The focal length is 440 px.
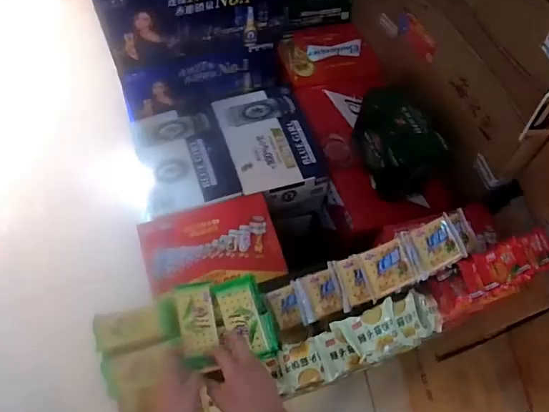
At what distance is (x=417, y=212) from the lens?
974 mm

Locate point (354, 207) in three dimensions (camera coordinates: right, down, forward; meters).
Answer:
(0.176, 0.000, 0.955)

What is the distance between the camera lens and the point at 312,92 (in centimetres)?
110.7

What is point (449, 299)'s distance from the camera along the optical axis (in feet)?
2.440

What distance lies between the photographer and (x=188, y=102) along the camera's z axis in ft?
3.394

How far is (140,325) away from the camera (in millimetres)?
662

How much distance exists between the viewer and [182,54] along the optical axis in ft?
2.882

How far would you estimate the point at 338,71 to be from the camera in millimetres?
1151

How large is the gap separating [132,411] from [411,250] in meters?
0.528

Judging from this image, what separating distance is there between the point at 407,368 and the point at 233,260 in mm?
947

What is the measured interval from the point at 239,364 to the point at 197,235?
0.377m

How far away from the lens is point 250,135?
100.3 centimetres

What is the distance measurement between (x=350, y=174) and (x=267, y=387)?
1.953 ft

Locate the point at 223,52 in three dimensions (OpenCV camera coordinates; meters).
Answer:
(-0.095, -0.335, 0.911)

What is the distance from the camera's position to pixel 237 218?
910mm

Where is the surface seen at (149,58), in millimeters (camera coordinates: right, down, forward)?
(-247, -320, 872)
